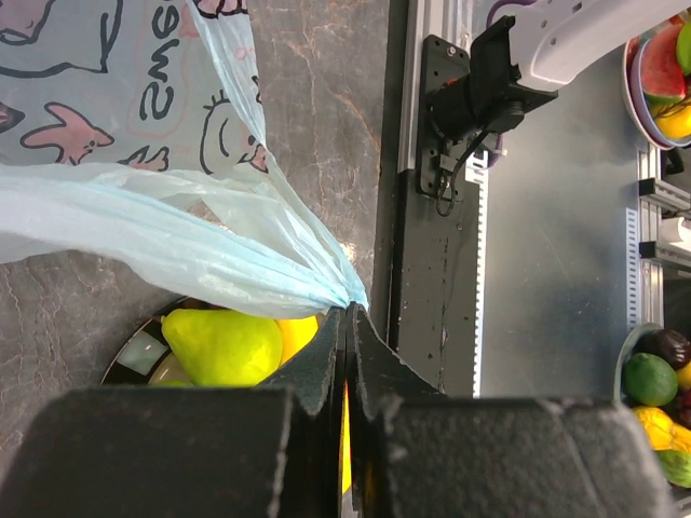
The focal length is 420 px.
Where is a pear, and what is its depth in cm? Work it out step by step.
Position in the image: (229, 348)
Edge pixels: (171, 346), (282, 349)
Size in the image = √((282 − 171)² + (349 − 346)²) = 111 px
Physical size ≈ 8.0 cm
Depth = focal length × physical size / size in the image = 420 × 8.0 / 111 = 30.3 cm
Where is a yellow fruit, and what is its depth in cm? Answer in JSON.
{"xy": [298, 331], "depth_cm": 34.1}
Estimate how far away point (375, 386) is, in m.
0.080
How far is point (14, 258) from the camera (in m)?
0.293
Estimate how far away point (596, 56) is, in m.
0.341
